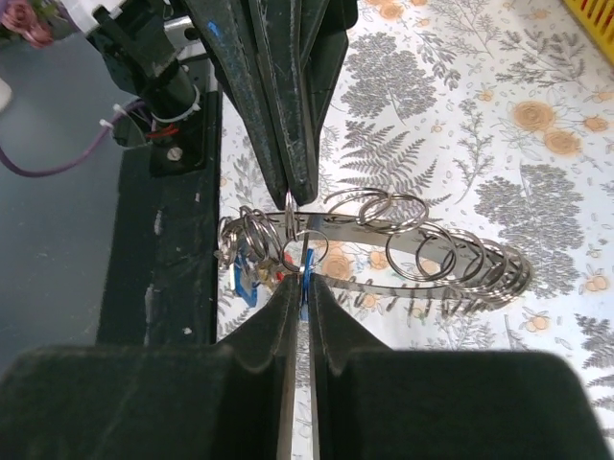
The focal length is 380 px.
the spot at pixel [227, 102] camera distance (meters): 0.48
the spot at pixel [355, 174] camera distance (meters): 0.39
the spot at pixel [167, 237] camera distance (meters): 0.40
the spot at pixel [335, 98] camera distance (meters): 0.44
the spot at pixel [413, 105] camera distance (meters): 0.42
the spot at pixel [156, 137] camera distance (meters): 0.47
